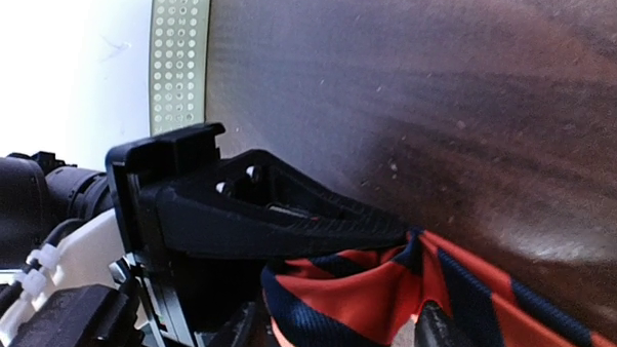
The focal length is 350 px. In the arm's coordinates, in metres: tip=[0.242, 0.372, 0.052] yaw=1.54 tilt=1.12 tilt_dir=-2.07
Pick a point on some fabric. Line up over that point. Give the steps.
Fabric: pixel (340, 306)
Spot straight below the gripper: (338, 318)
Gap right in the image ~ 0.002 m
Gap up in the image ~ 0.005 m
Image right, in the arm's axes = (cos(yaw), sin(yaw)) = (cos(1.54), sin(1.54)) = (0.031, 1.000)
Image up, in the arm's axes = (-sin(yaw), cos(yaw)) = (-1.000, 0.031)
Move = gap right * image right + gap up * image up = 0.002 * (0.031, 1.000) + 0.005 * (-1.000, 0.031) = (-0.005, 0.002) m
Target = tip + move = (0.242, 0.372) + (-0.005, 0.002) = (0.237, 0.374) m
Distance to move = sqrt((-0.005)**2 + 0.002**2) = 0.005 m
Already lined up (within 0.02 m)? 0.005 < 0.02, so yes
